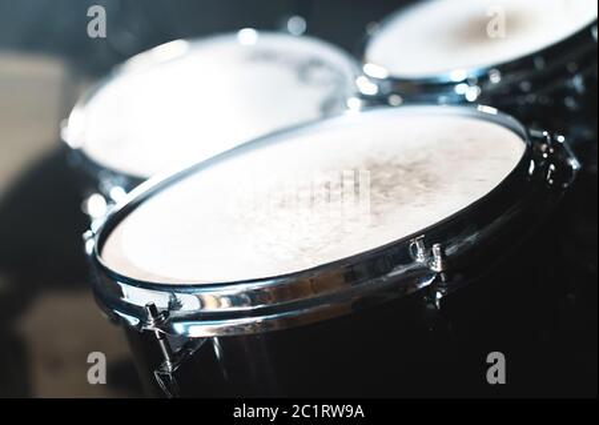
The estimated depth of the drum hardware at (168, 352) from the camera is 108.7 centimeters.
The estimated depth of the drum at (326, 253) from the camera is 107.0 centimeters.
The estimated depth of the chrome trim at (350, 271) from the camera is 103.2 centimeters.
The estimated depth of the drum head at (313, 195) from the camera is 117.6 centimeters.
